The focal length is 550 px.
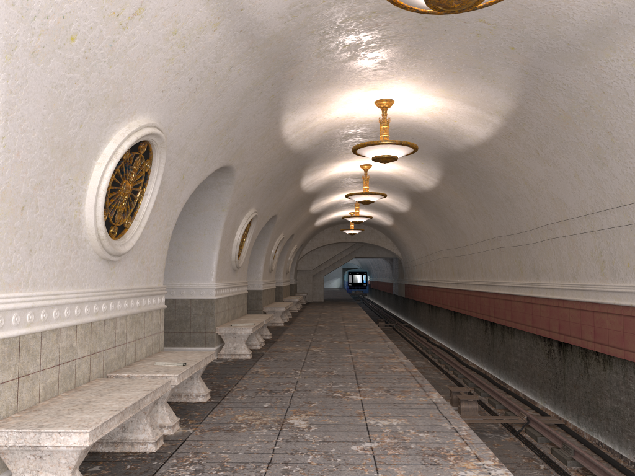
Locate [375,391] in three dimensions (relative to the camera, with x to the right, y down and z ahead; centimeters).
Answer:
(67, 178, 639)

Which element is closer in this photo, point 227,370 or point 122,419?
point 122,419

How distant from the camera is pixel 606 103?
228 inches

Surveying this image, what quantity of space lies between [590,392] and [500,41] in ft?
17.3

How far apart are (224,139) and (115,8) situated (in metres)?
3.26

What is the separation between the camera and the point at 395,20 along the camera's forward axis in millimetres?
5748

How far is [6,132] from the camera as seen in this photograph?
9.81ft

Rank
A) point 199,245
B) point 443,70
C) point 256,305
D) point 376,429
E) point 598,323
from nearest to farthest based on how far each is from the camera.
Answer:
point 376,429 < point 443,70 < point 598,323 < point 199,245 < point 256,305

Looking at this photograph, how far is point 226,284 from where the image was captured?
9.84 metres

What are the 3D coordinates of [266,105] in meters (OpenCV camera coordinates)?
(-0.63, -1.64, 6.82)

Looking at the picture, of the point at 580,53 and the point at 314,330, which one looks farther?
the point at 314,330

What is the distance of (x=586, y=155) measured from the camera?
6793mm

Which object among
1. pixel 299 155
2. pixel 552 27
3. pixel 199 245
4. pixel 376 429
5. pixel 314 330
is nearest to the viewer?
pixel 376 429

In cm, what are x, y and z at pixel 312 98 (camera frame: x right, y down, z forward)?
(-7, -191, 753)

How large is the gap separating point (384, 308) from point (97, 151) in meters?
36.6

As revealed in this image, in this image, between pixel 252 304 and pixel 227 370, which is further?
pixel 252 304

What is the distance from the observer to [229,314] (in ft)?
33.3

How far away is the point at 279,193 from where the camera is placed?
1193 centimetres

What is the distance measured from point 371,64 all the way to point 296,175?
4.97 metres

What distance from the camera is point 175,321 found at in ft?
29.3

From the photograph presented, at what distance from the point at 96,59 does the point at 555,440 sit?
7.29 meters

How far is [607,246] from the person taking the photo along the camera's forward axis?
284 inches

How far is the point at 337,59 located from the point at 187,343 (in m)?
5.08
